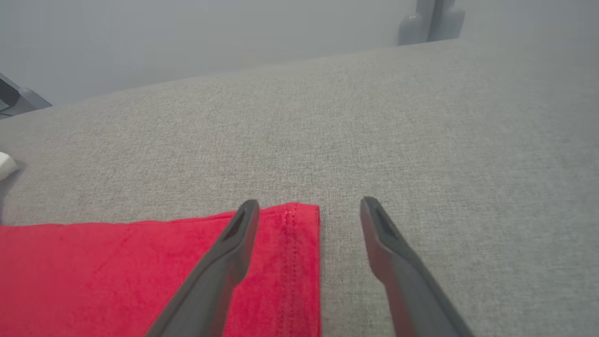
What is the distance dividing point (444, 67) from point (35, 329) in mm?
314

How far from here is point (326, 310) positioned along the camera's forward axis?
0.115 meters

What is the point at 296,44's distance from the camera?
51.2 centimetres

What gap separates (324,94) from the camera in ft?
0.680

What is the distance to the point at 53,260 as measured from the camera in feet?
0.514

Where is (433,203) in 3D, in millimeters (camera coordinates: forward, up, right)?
(132, -19, 72)

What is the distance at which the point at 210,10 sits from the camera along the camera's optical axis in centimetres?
47.4

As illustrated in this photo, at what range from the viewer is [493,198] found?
127 mm

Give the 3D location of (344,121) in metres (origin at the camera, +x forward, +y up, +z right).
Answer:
(0.182, 0.033, 0.032)

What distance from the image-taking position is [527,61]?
0.181 metres

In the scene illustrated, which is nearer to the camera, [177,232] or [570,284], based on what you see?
[570,284]

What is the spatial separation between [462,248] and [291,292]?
8.6 centimetres

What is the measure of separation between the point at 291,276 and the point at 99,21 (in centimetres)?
64.6

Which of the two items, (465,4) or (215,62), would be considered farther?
(215,62)

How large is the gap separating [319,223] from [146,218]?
11.6 centimetres

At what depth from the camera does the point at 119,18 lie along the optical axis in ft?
1.648

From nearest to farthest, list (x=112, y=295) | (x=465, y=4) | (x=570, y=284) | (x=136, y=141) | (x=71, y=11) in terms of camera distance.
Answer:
(x=570, y=284) < (x=112, y=295) < (x=136, y=141) < (x=465, y=4) < (x=71, y=11)
